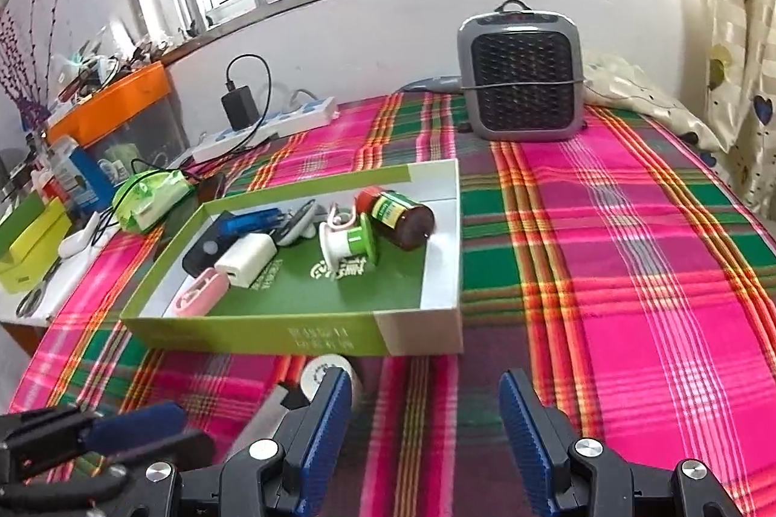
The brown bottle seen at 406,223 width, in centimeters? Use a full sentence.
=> The brown bottle seen at 406,223 is approximately 2.9 centimeters in width.
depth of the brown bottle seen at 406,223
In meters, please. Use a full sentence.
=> The brown bottle seen at 406,223 is at a depth of 0.227 meters.
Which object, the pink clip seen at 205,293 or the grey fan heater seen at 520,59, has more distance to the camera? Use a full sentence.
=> In terms of distance to the camera, between the pink clip seen at 205,293 and the grey fan heater seen at 520,59 the larger belongs to the grey fan heater.
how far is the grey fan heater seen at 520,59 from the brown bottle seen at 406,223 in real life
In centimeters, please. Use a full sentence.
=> The distance from the brown bottle seen at 406,223 to the grey fan heater seen at 520,59 is 19.6 centimeters.
